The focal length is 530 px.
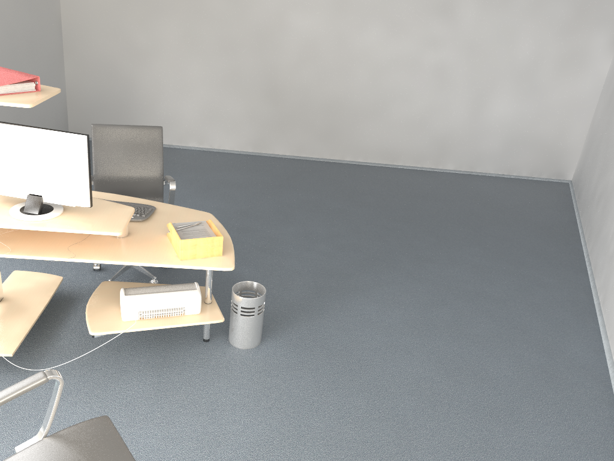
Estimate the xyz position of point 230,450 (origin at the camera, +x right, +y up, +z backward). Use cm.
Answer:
(-37, -106, -258)

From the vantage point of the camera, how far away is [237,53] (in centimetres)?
662

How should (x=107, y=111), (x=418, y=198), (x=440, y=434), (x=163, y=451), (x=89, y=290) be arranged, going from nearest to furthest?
1. (x=163, y=451)
2. (x=440, y=434)
3. (x=89, y=290)
4. (x=418, y=198)
5. (x=107, y=111)

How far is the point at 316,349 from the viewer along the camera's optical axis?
11.1 feet

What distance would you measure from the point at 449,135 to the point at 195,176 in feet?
11.5

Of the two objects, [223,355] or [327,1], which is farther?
[327,1]

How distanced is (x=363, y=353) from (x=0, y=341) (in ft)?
6.91

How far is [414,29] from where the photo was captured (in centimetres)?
668

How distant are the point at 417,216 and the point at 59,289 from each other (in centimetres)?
362

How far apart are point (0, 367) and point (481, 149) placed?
21.0ft

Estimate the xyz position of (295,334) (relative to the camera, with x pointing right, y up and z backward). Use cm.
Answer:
(-7, -69, -351)

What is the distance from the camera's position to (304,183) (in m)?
6.30

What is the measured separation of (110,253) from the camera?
8.91ft

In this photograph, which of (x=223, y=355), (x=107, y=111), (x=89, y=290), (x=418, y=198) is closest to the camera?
(x=223, y=355)

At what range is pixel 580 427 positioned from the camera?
3011 mm

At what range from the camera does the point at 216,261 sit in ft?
9.08

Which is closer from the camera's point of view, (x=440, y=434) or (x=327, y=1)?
(x=440, y=434)

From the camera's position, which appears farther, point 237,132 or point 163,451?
point 237,132

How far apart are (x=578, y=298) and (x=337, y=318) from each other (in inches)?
85.9

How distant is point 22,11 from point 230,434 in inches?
187

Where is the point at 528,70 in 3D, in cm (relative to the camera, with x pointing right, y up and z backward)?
(293, 211, -702)

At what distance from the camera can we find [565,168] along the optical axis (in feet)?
25.1

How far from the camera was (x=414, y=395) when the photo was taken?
309 cm
